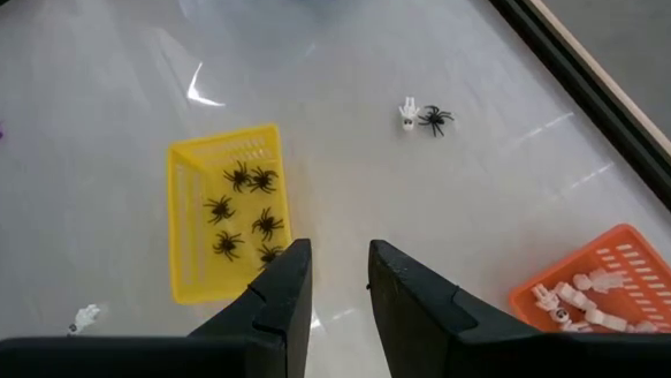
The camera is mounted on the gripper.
Operator: From the camera's view, to sweep the black plastic spider seen at x=434, y=119 away from the gripper, do you sweep to the right?
Robot: Yes.
Operator: Which direction of camera yaw, left or right, would take the orange basket seen at x=649, y=301 farther from the middle of the image?
Robot: Left.
